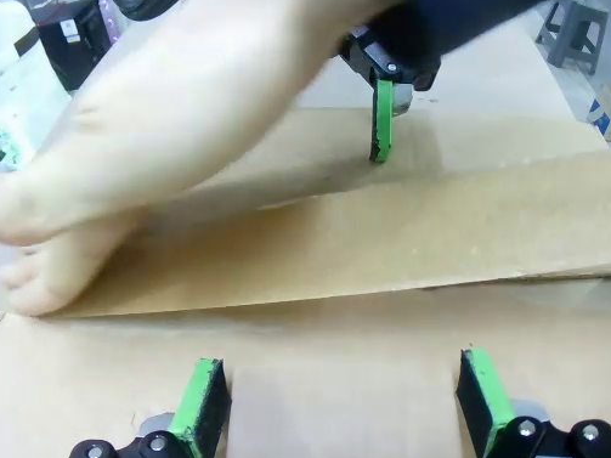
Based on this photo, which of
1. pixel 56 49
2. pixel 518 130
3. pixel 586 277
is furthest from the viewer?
pixel 56 49

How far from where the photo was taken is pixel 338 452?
0.464ft

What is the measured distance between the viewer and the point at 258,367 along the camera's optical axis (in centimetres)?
16.4

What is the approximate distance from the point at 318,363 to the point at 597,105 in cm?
210.5

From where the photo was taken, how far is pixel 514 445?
0.094 m

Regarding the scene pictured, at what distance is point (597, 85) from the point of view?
6.099ft

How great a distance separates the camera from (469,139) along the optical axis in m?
0.239

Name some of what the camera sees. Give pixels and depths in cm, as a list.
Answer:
- box (323, 413): 15.1 cm

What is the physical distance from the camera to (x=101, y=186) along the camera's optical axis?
0.118 meters

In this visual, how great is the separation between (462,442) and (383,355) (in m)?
0.046

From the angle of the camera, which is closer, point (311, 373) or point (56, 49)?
point (311, 373)

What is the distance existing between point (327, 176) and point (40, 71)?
0.559m

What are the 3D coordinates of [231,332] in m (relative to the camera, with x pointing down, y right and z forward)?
(0.042, -0.030, 0.174)

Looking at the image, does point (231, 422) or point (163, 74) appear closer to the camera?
point (163, 74)

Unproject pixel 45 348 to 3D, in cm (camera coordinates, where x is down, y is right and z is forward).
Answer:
(5.3, -11.9, 17.1)

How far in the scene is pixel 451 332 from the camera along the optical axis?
0.167 metres

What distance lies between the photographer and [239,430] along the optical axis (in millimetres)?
148

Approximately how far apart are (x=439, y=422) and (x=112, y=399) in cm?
12.8
